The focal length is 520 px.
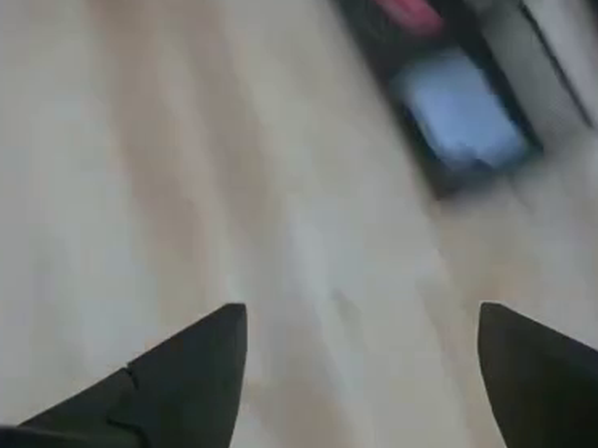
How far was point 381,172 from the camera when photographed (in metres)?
0.33

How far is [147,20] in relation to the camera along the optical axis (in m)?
0.30

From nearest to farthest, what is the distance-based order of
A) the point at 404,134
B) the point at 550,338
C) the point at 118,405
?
the point at 118,405 < the point at 550,338 < the point at 404,134

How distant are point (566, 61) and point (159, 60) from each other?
0.31 m

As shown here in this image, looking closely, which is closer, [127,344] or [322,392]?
[127,344]

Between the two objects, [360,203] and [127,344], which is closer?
[127,344]

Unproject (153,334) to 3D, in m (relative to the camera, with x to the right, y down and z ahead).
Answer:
(-0.072, 0.055, 0.259)

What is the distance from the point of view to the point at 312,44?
33.3 cm

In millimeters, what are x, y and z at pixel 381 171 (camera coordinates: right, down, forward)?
(52, -33, 326)

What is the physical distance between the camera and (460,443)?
298 mm

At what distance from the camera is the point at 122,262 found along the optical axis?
263mm

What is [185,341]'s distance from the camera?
85 mm

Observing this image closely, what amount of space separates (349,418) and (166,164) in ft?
0.56

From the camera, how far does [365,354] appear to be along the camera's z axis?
0.29m

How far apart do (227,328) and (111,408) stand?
30 mm

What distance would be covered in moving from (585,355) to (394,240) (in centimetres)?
23.9

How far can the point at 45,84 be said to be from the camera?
0.27 metres

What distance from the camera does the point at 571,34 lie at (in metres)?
0.42

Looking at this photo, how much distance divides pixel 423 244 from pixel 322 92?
0.374 ft

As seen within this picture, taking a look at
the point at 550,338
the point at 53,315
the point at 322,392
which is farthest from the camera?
the point at 322,392

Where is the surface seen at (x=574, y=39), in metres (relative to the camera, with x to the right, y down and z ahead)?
(0.224, -0.150, 0.416)

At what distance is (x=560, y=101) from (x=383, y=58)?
15.6 cm

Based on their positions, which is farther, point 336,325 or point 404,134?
point 404,134
